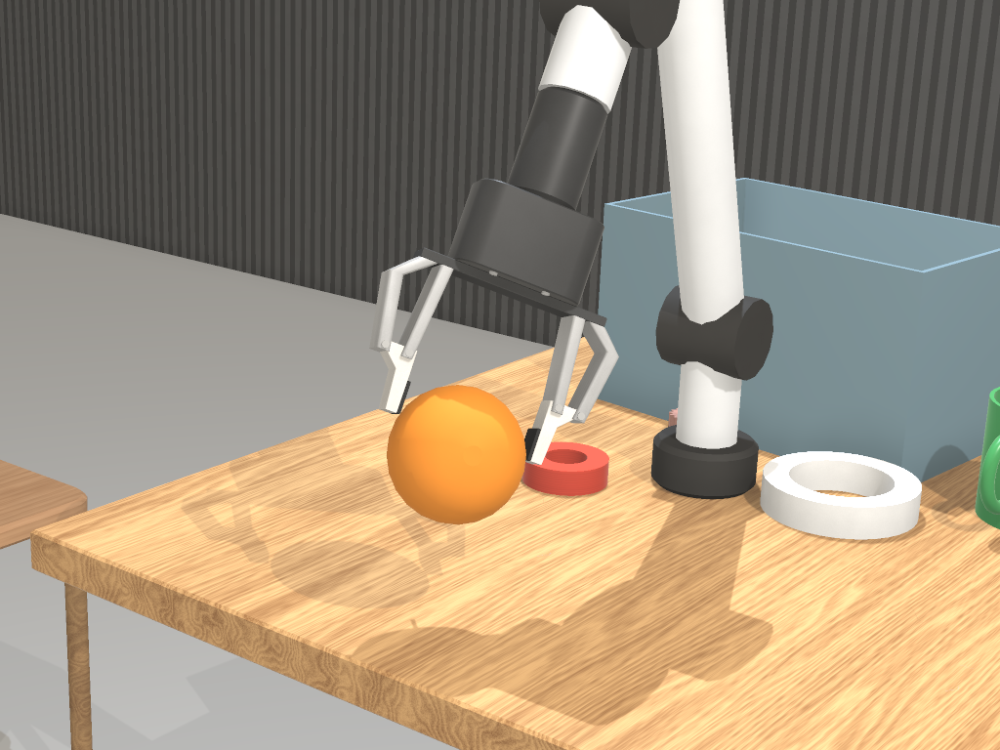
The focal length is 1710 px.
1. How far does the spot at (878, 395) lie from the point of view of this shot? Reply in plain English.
The distance between the lens and the spot at (878, 395) is 1.28m.
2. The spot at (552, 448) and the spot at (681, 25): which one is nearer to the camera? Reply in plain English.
In the depth comparison of the spot at (552, 448) and the spot at (681, 25), the closer one is the spot at (681, 25).
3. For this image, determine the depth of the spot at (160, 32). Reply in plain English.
Looking through the camera, the spot at (160, 32) is about 5.24m away.
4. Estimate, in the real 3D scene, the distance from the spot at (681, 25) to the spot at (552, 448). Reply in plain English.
The distance from the spot at (681, 25) to the spot at (552, 448) is 0.34m.
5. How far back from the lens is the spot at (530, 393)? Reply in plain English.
The camera's distance to the spot at (530, 393) comes out to 1.48m.
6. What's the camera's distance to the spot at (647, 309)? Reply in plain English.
From the look of it, the spot at (647, 309) is 1.42m from the camera.
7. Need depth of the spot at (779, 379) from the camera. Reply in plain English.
From where the picture was taken, the spot at (779, 379) is about 1.34m away.
